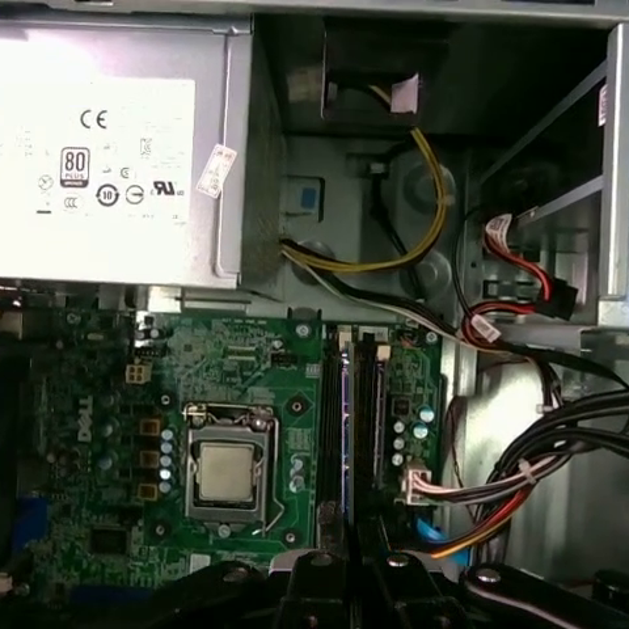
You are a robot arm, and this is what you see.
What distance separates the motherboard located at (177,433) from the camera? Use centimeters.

29.4 centimeters

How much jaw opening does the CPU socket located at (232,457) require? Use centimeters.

4.9 centimeters

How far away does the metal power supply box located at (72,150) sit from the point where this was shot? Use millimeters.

154 millimeters

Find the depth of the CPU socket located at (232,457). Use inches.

11.4 inches

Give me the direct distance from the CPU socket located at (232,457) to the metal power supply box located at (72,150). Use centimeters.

18.8 centimeters

